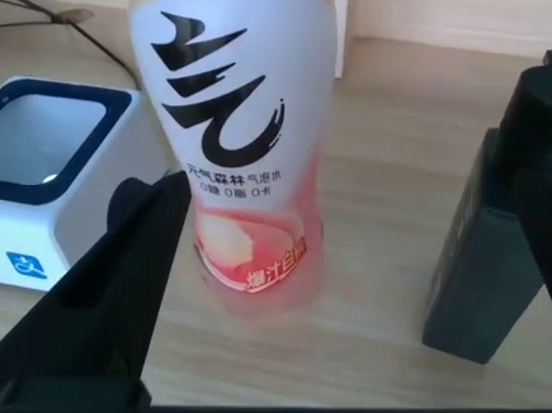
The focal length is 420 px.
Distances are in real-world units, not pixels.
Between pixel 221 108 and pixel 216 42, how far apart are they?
0.019 meters

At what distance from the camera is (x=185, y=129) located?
13.3 centimetres

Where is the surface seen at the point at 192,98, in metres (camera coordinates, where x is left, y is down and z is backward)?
(0.024, -0.031, -0.122)

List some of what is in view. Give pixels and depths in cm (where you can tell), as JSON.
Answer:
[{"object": "dark bottle", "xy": [515, 237]}, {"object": "scanner", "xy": [22, 180], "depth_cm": 23.0}, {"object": "pink bottle", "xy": [250, 162], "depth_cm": 14.0}]

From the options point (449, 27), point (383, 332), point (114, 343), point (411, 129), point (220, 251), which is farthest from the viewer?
point (449, 27)

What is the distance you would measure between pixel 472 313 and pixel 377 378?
0.196 feet

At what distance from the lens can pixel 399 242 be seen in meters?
0.264

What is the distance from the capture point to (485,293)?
0.542 ft

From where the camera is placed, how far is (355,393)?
0.657 feet

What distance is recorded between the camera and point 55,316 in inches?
2.97

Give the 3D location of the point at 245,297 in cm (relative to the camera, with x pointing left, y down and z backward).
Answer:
(1.3, 4.2, -19.6)

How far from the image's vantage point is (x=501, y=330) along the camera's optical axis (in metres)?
0.178

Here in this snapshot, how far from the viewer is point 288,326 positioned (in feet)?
0.748

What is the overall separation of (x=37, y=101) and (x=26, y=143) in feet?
0.116

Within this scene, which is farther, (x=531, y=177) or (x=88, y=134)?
(x=88, y=134)

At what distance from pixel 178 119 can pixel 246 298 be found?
97mm

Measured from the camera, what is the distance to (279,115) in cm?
12.8

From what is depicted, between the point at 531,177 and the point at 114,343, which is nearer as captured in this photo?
the point at 114,343
